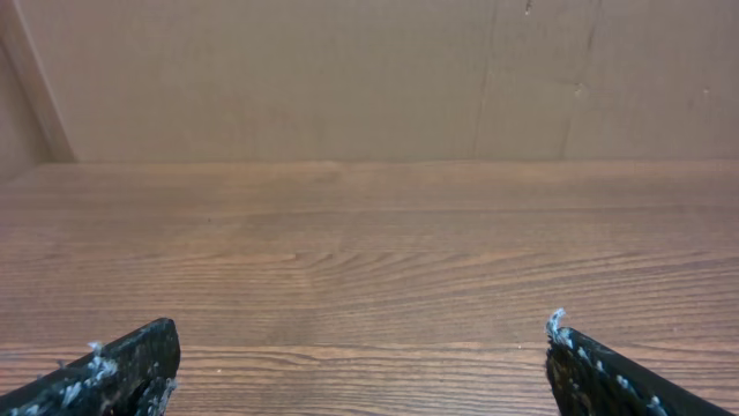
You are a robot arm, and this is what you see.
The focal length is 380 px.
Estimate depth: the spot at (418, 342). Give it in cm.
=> 30.2 centimeters
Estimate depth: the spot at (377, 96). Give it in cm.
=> 57.6 centimeters
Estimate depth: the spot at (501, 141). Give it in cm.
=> 60.8 centimeters
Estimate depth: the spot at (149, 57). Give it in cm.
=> 55.2 centimeters
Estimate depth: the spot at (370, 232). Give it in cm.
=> 43.8 centimeters
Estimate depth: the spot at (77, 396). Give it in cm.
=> 6.3 centimeters
